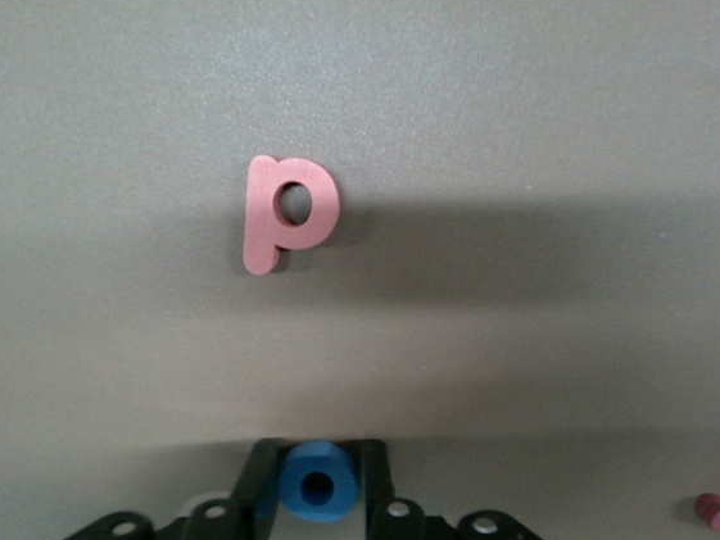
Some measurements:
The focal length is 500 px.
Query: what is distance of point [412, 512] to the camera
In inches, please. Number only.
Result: 4.6
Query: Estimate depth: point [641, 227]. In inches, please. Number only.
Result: 5.5
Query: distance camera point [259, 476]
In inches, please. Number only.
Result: 5.4
